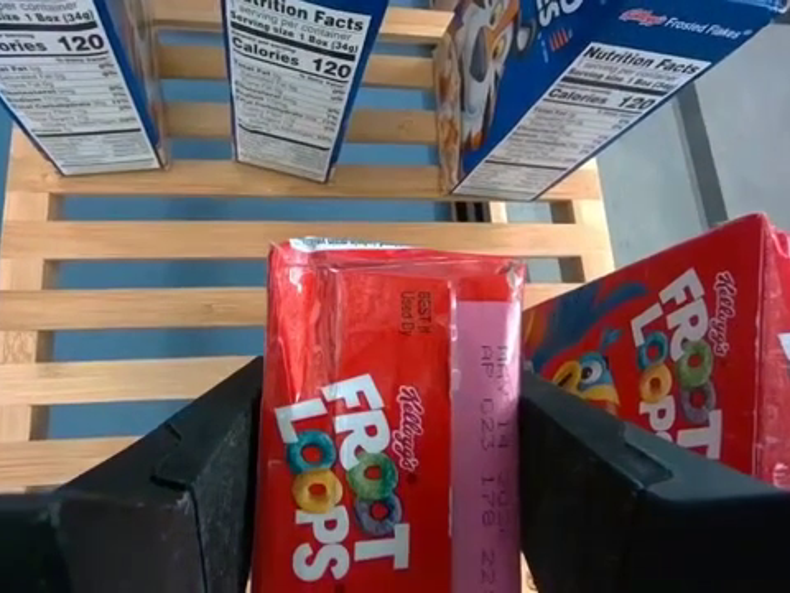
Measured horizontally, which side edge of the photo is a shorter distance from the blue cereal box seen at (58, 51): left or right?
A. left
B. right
A.
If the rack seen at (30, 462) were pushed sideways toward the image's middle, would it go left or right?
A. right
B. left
A.
